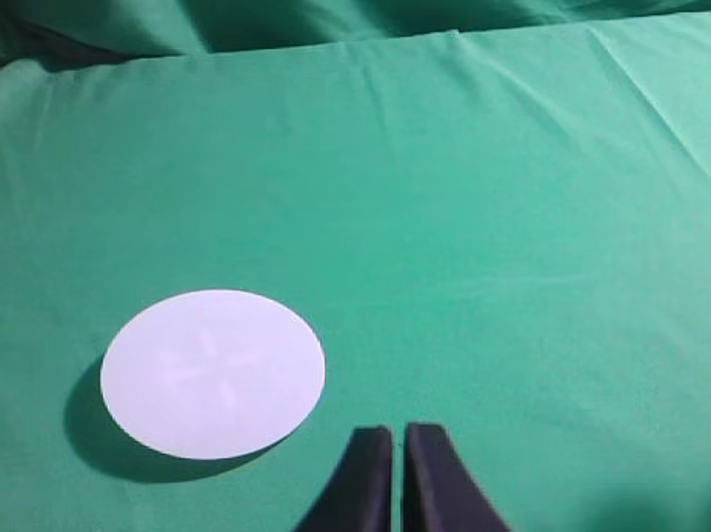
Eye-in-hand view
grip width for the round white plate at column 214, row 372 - 12 cm.
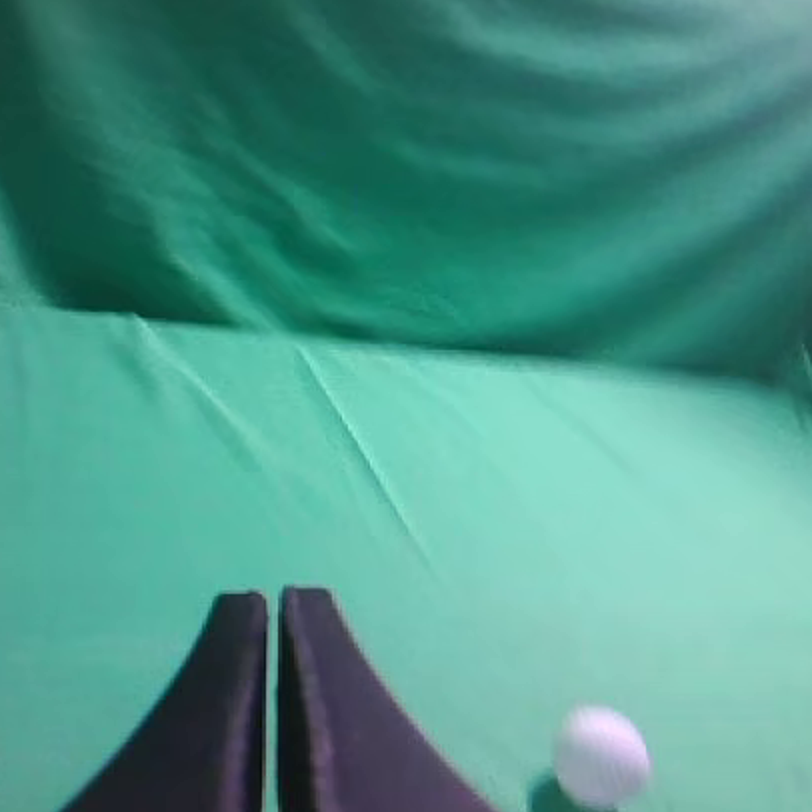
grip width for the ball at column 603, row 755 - 4 cm.
